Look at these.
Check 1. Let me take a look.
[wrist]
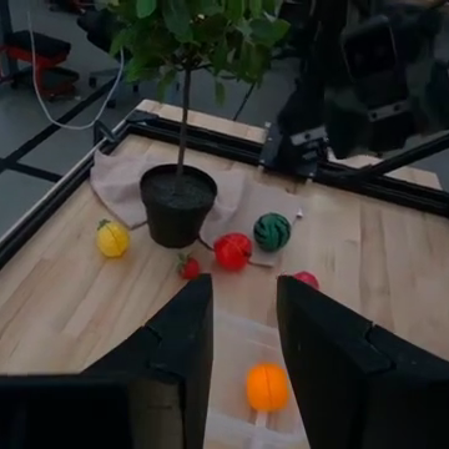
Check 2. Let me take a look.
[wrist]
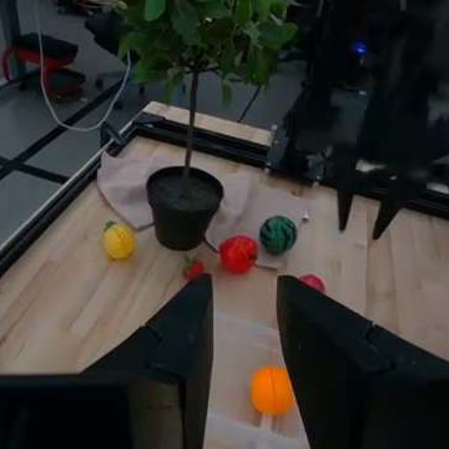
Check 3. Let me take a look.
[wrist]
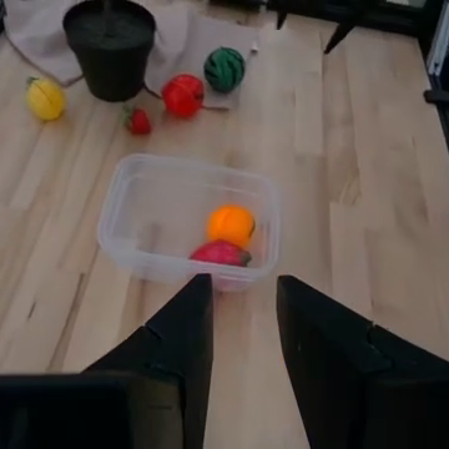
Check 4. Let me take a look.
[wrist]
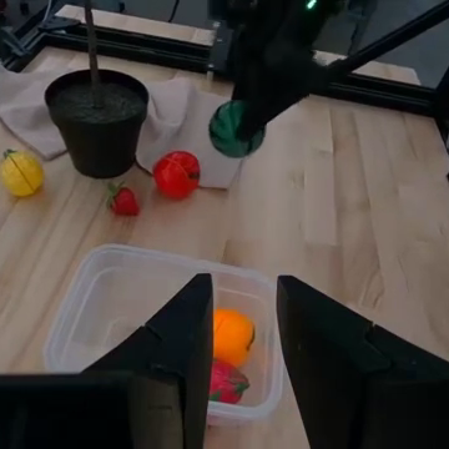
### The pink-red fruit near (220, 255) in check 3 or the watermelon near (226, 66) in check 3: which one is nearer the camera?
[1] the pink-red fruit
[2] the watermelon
1

